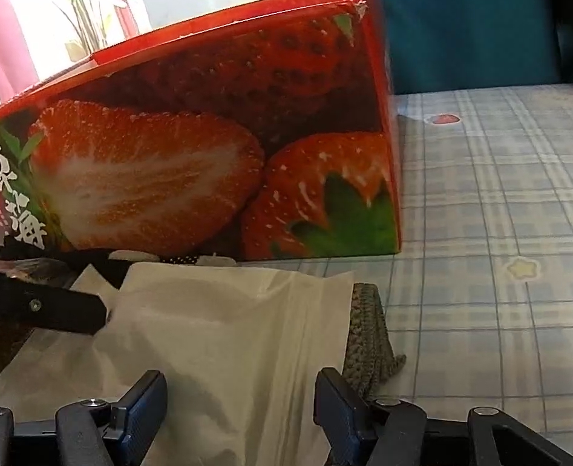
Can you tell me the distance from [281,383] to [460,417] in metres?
0.07

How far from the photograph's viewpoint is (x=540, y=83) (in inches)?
17.65

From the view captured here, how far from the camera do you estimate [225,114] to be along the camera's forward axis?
0.21m

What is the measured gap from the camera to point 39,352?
16.0cm

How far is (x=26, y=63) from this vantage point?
688 millimetres

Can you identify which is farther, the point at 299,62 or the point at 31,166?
the point at 31,166

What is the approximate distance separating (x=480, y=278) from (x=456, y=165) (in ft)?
0.40

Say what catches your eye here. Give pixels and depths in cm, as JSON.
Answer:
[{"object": "white crinkled paper sheet", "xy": [226, 351], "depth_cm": 15.7}]

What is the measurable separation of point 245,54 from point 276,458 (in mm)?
162

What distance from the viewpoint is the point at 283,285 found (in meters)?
0.18

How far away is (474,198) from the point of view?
0.26 metres

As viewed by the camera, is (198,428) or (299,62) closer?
(198,428)

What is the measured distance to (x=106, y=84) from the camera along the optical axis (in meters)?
0.21

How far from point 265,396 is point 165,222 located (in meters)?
0.14

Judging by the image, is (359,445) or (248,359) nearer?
(359,445)

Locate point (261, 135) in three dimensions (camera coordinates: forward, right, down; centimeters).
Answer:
(21.2, -1.1, -4.6)

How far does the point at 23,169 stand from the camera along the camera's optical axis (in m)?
0.26

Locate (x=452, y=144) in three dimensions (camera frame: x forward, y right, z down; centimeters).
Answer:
(33.3, 13.0, -7.0)
